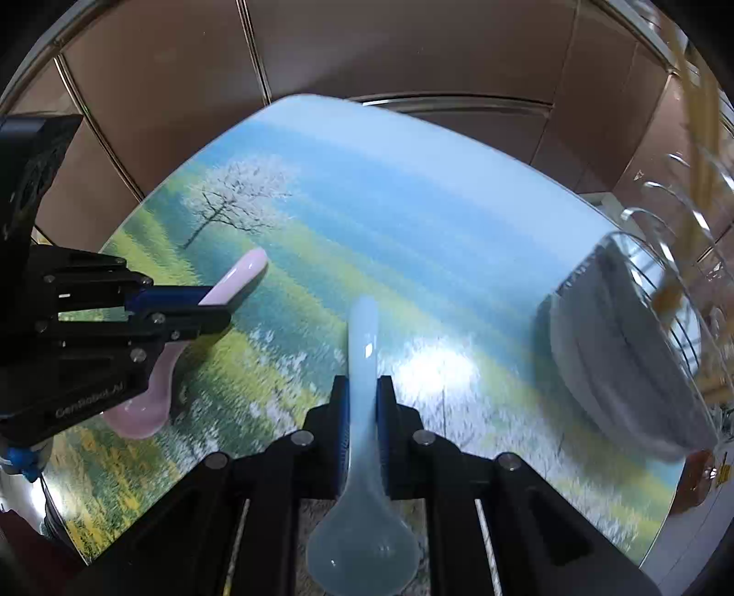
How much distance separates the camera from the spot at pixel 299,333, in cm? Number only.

15.6

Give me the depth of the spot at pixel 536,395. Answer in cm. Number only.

13.2

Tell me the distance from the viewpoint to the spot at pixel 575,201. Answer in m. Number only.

0.195

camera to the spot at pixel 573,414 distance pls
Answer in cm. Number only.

12.4

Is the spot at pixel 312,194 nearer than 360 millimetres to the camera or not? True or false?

true

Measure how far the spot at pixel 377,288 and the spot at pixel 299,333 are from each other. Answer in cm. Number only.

5.2

